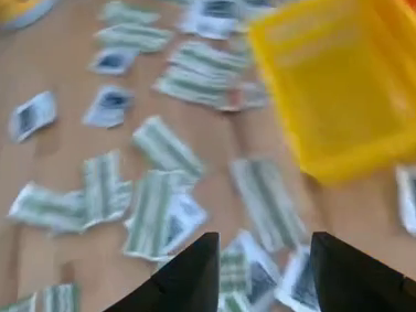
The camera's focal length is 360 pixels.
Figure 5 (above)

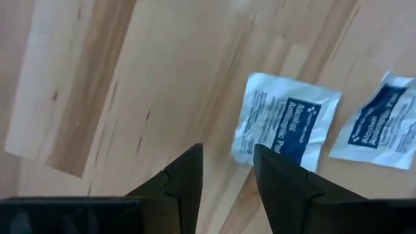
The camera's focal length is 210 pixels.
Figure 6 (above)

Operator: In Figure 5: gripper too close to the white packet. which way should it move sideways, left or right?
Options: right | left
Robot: right
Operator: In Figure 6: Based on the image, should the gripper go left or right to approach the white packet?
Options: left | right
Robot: right
